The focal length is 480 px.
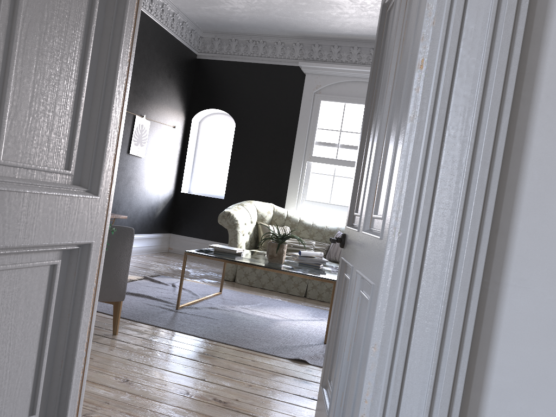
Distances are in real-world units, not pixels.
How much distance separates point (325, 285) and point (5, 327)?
16.2 feet

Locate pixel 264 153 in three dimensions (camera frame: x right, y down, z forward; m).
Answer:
(-0.23, -1.10, 8.15)

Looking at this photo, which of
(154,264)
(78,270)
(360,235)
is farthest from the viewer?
(154,264)

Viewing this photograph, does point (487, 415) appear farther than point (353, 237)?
No

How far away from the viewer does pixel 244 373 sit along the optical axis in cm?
315

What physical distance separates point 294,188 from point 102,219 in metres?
6.17

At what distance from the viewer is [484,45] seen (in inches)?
31.8

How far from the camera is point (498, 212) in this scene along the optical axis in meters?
0.83

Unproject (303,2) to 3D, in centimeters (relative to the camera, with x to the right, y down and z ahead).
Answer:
(35, -294, 658)

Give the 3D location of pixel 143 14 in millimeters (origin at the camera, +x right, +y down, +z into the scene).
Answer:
(-1900, -2881, 6808)

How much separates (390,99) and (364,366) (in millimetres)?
1070

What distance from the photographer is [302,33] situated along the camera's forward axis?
7.73 meters

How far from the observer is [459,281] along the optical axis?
31.6 inches

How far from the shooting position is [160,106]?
7.63m

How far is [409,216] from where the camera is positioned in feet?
2.77

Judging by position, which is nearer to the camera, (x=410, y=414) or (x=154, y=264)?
(x=410, y=414)

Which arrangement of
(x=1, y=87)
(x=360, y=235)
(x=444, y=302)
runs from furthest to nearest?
(x=360, y=235) > (x=1, y=87) > (x=444, y=302)

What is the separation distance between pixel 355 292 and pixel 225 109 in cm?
682

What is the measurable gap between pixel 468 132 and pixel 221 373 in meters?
2.64

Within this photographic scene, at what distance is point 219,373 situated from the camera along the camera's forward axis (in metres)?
3.08

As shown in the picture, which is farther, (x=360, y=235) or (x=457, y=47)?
(x=360, y=235)

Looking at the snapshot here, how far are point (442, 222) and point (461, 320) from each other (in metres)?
0.16

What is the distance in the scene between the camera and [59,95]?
60.3 inches
